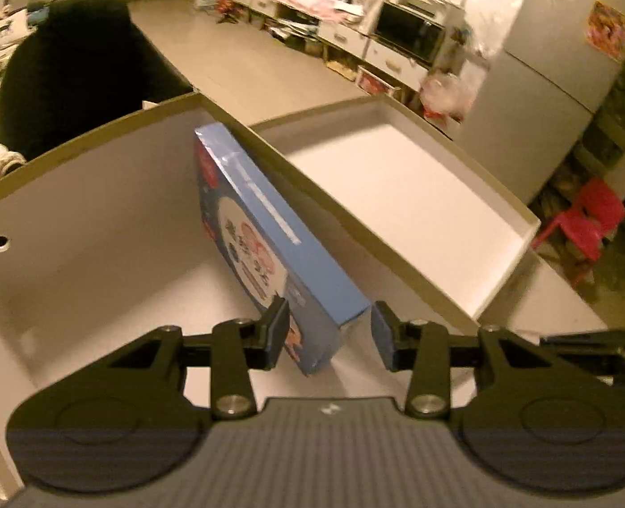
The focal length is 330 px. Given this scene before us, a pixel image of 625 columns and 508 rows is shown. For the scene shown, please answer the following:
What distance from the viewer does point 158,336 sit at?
85mm

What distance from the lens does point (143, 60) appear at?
1.820ft

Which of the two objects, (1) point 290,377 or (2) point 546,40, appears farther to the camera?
(2) point 546,40

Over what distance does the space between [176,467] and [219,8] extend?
3667 mm

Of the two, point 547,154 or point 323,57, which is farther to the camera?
point 323,57

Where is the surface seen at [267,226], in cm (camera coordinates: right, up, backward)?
(-2.1, 1.3, -15.4)

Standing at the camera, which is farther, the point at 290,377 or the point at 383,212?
the point at 383,212

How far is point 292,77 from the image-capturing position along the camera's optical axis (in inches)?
78.68

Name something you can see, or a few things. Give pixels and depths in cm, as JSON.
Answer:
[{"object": "deep carton", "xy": [83, 230], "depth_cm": 22.7}, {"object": "blue box", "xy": [280, 243], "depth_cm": 14.9}, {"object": "shallow tray", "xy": [520, 226], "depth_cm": 34.8}]

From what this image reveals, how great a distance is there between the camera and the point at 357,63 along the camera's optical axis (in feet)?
6.60

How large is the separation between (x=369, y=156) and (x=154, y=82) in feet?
1.75

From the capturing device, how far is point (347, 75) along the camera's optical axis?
6.874 ft

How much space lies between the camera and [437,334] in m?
0.09

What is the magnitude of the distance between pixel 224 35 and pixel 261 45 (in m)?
0.40

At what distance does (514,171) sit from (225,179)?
1560 millimetres

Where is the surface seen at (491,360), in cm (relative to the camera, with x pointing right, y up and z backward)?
(4.3, -2.7, -6.9)

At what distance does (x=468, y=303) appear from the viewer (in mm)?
275

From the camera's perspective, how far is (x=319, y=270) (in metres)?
0.14
